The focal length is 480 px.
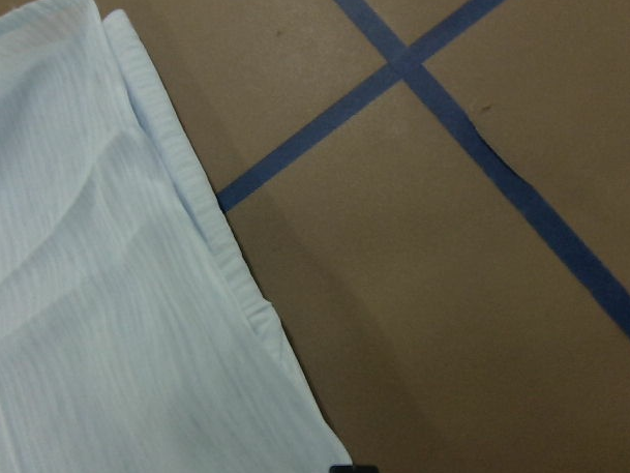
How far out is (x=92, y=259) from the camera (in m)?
0.215

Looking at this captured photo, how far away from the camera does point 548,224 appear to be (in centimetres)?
17.4

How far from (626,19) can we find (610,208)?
76 mm

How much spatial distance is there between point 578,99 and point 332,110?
96 mm

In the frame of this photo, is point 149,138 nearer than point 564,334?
No

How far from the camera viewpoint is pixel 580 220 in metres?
0.172

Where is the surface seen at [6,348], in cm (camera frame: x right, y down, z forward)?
(-14.4, 5.2, 22.2)

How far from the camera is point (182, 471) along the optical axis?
19.0 cm

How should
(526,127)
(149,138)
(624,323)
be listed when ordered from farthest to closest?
(149,138) > (526,127) > (624,323)

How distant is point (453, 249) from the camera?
0.182m

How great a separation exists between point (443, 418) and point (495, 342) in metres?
0.033

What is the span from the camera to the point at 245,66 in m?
0.225

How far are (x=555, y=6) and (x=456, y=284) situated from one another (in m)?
0.118

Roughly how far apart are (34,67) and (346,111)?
0.571ft

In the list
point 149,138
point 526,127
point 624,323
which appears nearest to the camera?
point 624,323

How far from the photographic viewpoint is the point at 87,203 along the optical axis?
220mm

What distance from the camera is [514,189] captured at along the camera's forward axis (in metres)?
0.180

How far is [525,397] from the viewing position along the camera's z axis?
0.541 ft

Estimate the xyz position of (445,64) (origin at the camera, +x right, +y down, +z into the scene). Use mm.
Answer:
(54, -71, 198)

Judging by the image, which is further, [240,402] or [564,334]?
[240,402]

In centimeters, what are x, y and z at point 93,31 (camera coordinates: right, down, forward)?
(-11.1, -10.3, 23.8)

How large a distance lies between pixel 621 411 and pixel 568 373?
0.019 m

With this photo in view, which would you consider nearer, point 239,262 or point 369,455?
point 369,455
